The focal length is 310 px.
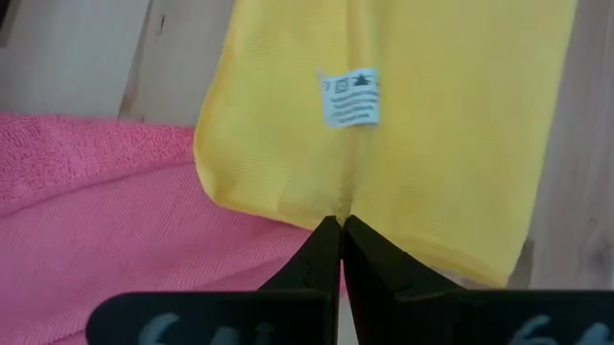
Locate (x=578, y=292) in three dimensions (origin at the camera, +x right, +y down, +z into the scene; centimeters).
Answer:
(3.0, 1.3, 3.5)

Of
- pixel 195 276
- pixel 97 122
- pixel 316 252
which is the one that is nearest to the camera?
pixel 316 252

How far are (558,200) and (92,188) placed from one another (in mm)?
275

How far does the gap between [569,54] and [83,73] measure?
12.11 inches

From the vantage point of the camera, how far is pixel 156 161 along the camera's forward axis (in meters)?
0.182

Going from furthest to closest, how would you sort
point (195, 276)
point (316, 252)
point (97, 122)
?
point (97, 122) > point (195, 276) > point (316, 252)

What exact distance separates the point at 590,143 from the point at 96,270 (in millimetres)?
298

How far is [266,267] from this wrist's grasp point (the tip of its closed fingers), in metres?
0.074

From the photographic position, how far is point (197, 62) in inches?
7.82

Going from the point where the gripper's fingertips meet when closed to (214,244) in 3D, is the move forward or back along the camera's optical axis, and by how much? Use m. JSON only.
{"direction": "forward", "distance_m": 0.064}

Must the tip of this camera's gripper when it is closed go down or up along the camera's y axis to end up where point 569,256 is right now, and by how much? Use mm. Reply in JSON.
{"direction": "down", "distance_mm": 27}

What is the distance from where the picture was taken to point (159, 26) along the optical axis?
20.3 cm

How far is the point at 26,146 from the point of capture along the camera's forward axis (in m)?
0.182

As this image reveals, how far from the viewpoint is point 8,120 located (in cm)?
18.2

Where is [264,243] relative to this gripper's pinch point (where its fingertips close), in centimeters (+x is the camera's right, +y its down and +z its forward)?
(-3.5, 1.8, 6.0)

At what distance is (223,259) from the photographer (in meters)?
0.169

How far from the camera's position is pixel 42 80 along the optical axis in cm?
20.2

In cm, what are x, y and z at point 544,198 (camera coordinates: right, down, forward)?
(13.7, 1.3, 17.9)

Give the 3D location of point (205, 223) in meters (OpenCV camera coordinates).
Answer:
(-0.060, 0.028, 0.178)

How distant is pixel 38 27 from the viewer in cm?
20.6

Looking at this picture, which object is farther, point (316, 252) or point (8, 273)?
point (8, 273)

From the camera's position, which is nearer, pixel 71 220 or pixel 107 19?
pixel 71 220

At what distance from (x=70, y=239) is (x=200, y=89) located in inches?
4.62

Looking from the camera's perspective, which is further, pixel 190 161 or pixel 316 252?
pixel 190 161

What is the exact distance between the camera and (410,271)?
6.5cm

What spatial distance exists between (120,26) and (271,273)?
18.8 centimetres

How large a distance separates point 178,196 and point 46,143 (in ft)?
0.286
